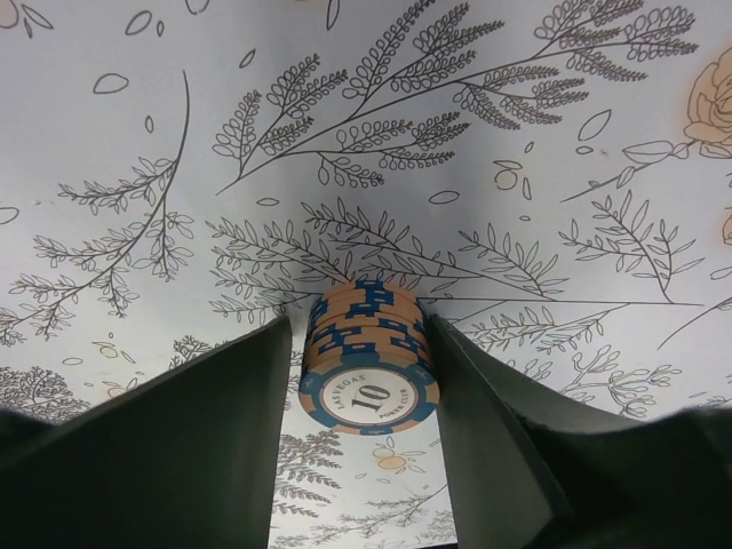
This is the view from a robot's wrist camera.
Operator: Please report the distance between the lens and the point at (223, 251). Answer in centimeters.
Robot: Maybe 13.2 centimeters.
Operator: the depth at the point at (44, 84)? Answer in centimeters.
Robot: I'd estimate 10.2 centimeters.
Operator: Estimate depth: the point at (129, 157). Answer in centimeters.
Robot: I'd estimate 11.4 centimeters.
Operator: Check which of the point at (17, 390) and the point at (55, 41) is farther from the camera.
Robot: The point at (17, 390) is farther.
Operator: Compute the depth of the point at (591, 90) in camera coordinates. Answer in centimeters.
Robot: About 10.2 centimeters.
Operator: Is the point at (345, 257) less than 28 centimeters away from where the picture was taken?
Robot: Yes
